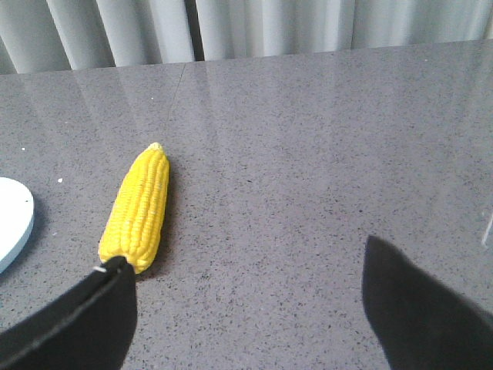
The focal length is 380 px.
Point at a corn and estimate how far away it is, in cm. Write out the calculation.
Pixel: (132, 231)
Endpoints: (116, 197), (163, 213)
Apparent size = sqrt((163 - 116)**2 + (213 - 197)**2) = 50 px
Physical size ~ 4.7 cm
Depth = focal length * physical size / apparent size = 380 * 4.7 / 50 = 35.7 cm
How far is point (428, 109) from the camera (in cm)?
52.3
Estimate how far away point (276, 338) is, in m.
0.293
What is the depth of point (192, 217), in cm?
40.0
